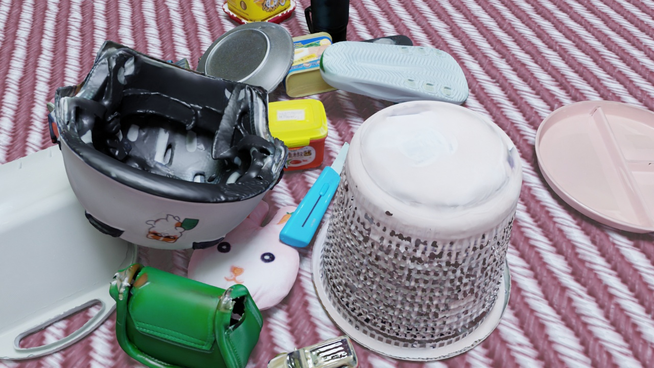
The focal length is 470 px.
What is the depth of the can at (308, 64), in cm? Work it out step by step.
Endpoints: (310, 34), (310, 95)
Real size ≈ 9.9 cm
Apparent size = 95 - 34 = 61 px
Distance = focal length · real size / apparent size = 470 · 9.9 / 61 = 76.3 cm
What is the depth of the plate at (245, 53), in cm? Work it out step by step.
Endpoints: (209, 46), (289, 69)
Real size ≈ 13.1 cm
Apparent size = √((289 - 209)² + (69 - 46)²) = 83 px
Distance = focal length · real size / apparent size = 470 · 13.1 / 83 = 74.2 cm
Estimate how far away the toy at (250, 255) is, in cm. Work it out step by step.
Endpoints: (190, 259), (299, 259)
Real size ≈ 12.6 cm
Apparent size = 299 - 190 = 109 px
Distance = focal length · real size / apparent size = 470 · 12.6 / 109 = 54.3 cm
